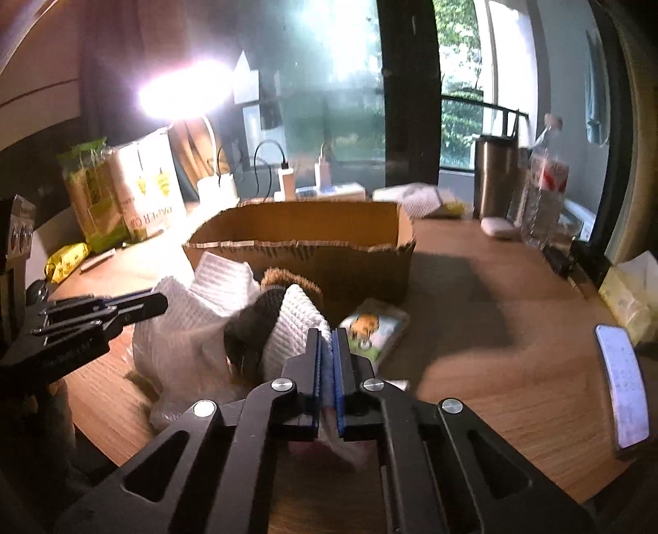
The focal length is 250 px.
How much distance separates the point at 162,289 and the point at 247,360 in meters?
0.09

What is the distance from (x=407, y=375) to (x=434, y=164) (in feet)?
1.76

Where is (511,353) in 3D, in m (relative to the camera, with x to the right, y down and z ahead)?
(0.177, 0.081, 0.182)

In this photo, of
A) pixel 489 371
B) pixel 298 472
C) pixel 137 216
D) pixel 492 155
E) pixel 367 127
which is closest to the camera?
pixel 298 472

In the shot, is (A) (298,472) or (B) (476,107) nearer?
(A) (298,472)

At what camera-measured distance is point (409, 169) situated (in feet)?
1.90

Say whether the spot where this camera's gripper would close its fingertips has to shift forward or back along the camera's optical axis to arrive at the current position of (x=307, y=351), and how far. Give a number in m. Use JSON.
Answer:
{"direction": "back", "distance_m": 0.030}

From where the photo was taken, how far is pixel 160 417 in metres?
0.15

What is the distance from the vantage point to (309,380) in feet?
0.27

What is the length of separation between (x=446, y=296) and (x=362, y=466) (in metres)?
0.20

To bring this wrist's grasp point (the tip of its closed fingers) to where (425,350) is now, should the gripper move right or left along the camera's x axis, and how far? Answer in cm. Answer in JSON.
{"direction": "right", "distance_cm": 8.9}

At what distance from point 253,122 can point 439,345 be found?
0.67 metres

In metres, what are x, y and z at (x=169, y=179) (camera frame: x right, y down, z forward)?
(-0.333, -0.190, 0.442)

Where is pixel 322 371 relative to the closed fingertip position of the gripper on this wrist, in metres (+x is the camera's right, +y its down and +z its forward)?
(-0.002, 0.005, -0.032)

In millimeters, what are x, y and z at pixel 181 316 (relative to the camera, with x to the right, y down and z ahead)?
(-116, 39, 179)

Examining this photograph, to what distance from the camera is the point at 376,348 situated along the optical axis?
0.19m

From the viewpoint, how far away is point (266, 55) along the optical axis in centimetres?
47.2

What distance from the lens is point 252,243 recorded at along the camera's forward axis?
9.56 inches

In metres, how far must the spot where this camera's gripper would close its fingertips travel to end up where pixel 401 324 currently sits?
0.10

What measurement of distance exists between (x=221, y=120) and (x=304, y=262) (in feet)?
1.71

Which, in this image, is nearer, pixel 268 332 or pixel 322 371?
pixel 322 371

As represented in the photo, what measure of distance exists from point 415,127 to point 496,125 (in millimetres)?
2006

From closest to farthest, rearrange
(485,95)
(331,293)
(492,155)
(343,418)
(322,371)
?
(343,418)
(322,371)
(331,293)
(492,155)
(485,95)

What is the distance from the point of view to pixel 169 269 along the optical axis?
1.155 ft

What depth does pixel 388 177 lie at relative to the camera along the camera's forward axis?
0.65m

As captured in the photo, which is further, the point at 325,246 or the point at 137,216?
the point at 137,216

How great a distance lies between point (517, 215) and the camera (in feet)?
1.24
